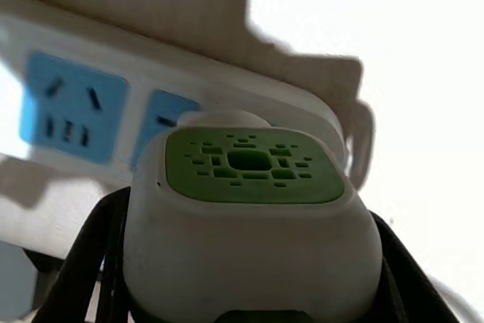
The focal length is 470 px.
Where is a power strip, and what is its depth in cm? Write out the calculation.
Position in the image: (6, 74)
Edge pixels: (77, 173), (121, 30)
Size in pixels = sqrt((121 - 77)^2 + (173 - 30)^2) = 150 px
Physical size ≈ 5.9 cm
Distance from the camera = focal length * physical size / size in pixels = 470 * 5.9 / 150 = 18.5 cm
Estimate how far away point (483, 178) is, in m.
0.222
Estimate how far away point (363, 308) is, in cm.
9.6
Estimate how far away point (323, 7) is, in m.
0.182
